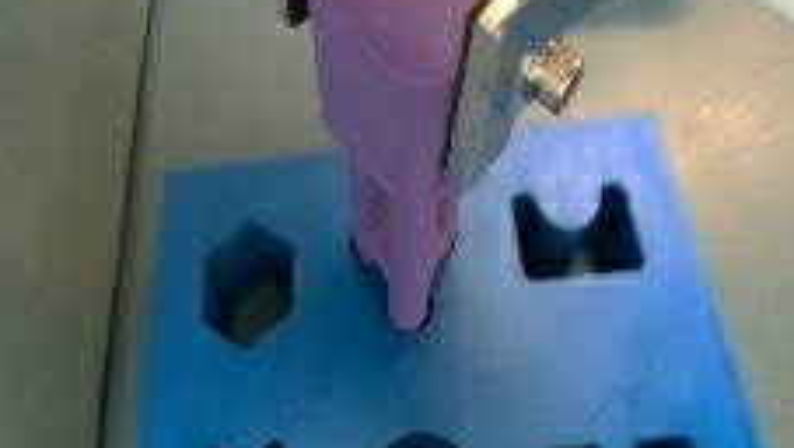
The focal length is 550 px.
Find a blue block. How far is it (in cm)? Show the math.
Position in the image: (617, 383)
Opposite edges: (145, 369), (732, 369)
Apparent span = 732 − 145 = 587 px
True span ≈ 23.0 cm
Distance = focal length × true span ÷ apparent span = 550 × 23.0 ÷ 587 = 21.6 cm
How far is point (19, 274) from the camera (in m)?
0.251
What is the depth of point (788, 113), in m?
0.305
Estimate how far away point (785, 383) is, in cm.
25.1
